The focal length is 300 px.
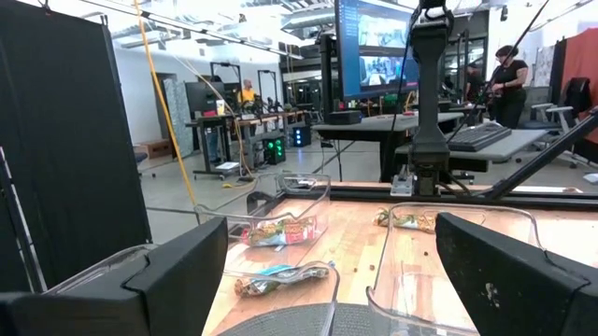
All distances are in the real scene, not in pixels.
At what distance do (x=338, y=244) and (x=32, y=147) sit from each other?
193.2 centimetres

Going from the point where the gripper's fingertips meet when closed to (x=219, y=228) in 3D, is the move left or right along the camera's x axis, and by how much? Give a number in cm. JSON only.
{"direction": "left", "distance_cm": 3.7}

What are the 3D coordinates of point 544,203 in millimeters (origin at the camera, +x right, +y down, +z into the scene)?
(519, 69, 641)

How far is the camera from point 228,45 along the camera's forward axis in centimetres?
502.6

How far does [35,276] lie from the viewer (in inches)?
66.37

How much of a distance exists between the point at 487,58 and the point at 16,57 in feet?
18.092

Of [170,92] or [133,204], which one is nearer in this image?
[133,204]

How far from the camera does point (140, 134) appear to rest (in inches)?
204.14

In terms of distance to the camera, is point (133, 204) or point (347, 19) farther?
point (133, 204)

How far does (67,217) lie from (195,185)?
2000mm

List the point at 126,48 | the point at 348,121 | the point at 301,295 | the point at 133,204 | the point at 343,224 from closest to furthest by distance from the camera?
the point at 301,295, the point at 343,224, the point at 348,121, the point at 133,204, the point at 126,48

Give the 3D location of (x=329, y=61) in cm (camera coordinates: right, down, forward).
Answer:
(11.4, -45.3, 123.8)

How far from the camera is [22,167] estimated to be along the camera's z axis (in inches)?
63.91

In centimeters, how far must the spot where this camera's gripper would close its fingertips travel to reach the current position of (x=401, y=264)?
41.2

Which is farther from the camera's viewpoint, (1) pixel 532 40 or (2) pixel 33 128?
(1) pixel 532 40

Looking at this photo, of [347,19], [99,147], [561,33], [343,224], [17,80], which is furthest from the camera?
[561,33]

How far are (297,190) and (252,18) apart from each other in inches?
187.80

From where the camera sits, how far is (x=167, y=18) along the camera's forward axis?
4.247m

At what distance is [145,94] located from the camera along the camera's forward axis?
5.245 meters

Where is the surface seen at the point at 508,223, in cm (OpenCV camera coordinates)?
(39.9, 10.0, 57.8)

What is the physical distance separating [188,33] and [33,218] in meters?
4.122

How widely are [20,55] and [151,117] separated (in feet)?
12.891

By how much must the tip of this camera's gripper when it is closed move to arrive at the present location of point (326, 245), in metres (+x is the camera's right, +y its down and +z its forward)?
(0.036, 0.116, 0.447)

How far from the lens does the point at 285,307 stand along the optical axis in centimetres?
39.4

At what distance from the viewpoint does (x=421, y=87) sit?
0.683m

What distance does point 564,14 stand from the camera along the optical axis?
4.027 meters

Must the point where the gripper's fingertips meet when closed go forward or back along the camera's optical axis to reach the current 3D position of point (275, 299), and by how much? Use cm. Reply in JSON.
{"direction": "forward", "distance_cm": 30.3}
